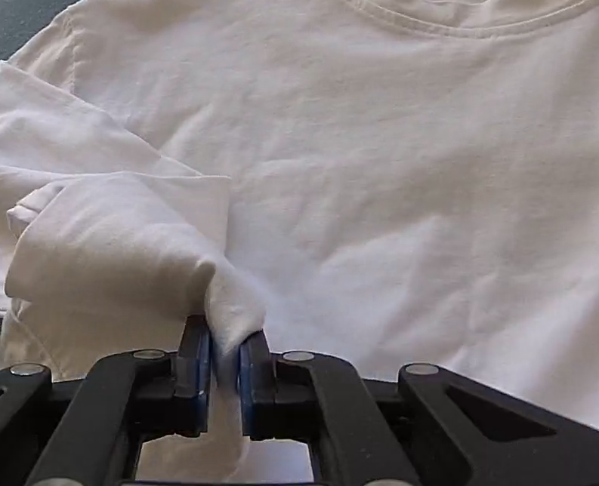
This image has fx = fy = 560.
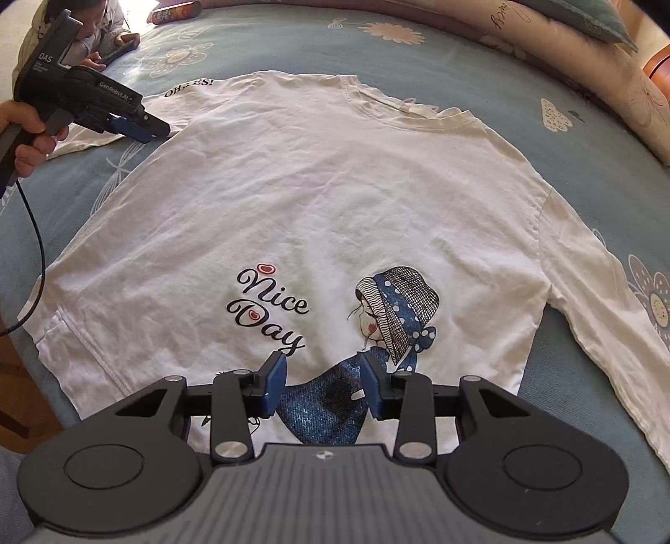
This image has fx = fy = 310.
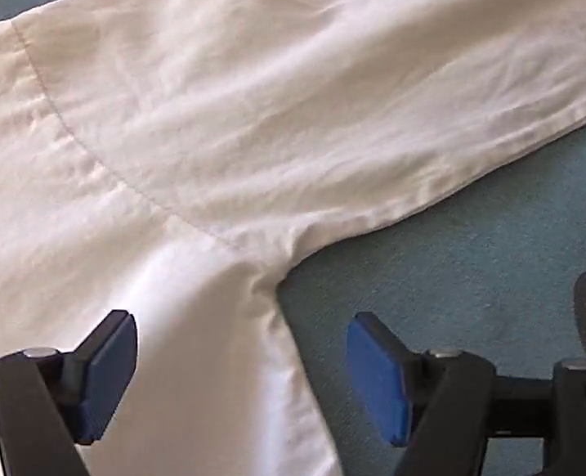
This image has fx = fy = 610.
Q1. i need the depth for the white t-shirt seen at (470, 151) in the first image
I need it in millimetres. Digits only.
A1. 215

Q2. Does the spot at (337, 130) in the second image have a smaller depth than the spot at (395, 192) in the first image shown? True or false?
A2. False.

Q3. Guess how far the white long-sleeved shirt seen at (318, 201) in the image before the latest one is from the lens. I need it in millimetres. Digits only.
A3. 280

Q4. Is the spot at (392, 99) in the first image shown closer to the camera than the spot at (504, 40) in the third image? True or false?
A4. True.

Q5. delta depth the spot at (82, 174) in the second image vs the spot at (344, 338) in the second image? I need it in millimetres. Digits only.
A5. 103

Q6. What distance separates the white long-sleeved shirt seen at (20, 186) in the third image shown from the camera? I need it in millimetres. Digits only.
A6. 220

